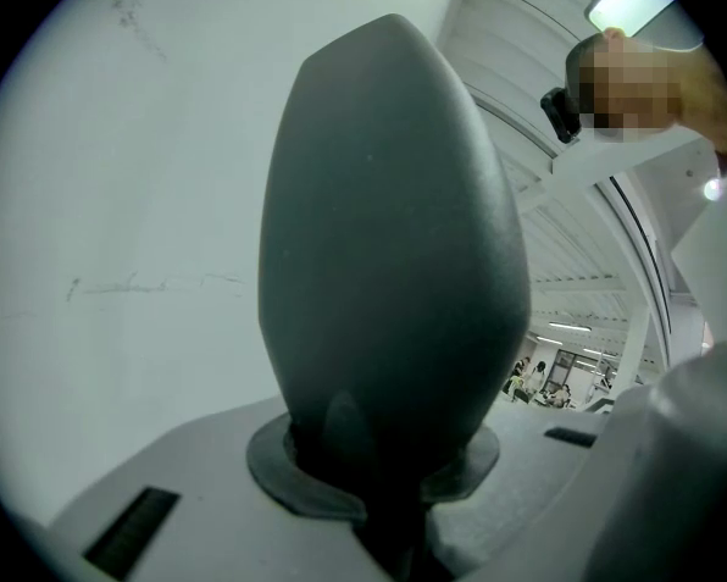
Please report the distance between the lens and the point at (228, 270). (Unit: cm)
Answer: about 20.6 cm
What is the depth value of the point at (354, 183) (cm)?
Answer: about 6.4 cm
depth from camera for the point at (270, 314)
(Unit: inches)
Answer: about 2.7 in
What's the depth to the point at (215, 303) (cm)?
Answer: about 19.9 cm
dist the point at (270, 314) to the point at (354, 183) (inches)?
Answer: about 2.4 in
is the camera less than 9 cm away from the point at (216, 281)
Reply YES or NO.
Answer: NO
